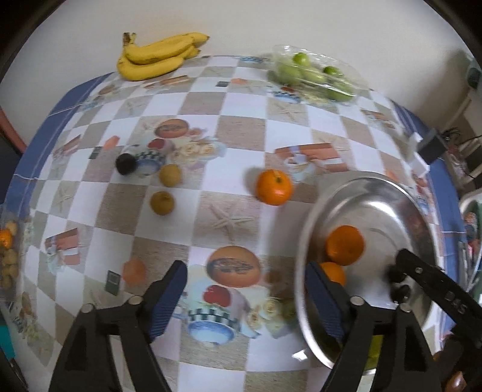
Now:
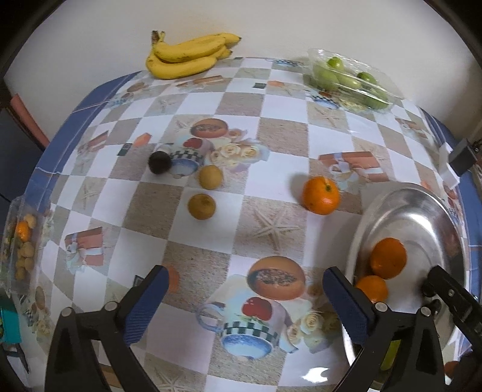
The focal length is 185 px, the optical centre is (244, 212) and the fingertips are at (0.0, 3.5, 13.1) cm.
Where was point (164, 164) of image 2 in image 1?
[130, 165]
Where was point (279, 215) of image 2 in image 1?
[234, 207]
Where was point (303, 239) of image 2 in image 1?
[257, 229]
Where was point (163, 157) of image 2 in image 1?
[129, 158]
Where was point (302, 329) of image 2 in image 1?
[262, 315]
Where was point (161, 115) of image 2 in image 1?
[128, 117]
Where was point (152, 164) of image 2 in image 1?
[120, 166]
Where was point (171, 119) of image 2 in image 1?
[138, 121]
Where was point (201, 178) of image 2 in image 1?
[162, 176]
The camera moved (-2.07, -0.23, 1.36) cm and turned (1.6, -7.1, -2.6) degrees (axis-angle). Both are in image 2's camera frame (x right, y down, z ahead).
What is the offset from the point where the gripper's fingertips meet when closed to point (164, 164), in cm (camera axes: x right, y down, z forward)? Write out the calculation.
In image 1: (130, 165)
Lens distortion: too large to triangulate
Estimated depth ≈ 19.3 cm
Right of the camera ≈ -9.1 cm
Down from the camera ≈ -5.5 cm
From the fingertips = (right, down, depth) − fingertips = (-9.1, -5.5, 19.3) − (0.0, 3.5, 13.1) = (-9.1, -9.0, 6.2) cm
Between the fingers? no
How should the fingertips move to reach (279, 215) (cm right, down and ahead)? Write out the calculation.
In image 1: (234, 207)
Lens distortion: small
Corrected for the turn = (234, 207) rotated by (-1.6, 7.1, 2.6) degrees = (257, 212)
Disparity in x = 257 − 279 = -22 px
Pixels from centre = 257 − 244 = 13 px
Depth = (focal length × move right − pixels from centre × move ahead) ÷ disparity = (185 × (-2.07) − 13 × 1.36) ÷ (-22) = (-382.95 − 17.68) ÷ (-22) = -400.63 ÷ (-22) = 18.2 cm
Right of the camera = (x − centre x) × depth ÷ focal length = (279 − 244) × 18.2 ÷ 185 = 3.4 cm
Down from the camera = (y − centre y) × depth ÷ focal length = (215 − 212) × 18.2 ÷ 185 = 0.3 cm
From the fingertips = (right, down, depth) − fingertips = (3.4, 0.3, 18.2) − (0.0, 3.5, 13.1) = (3.4, -3.2, 5.1) cm
Between the fingers? no
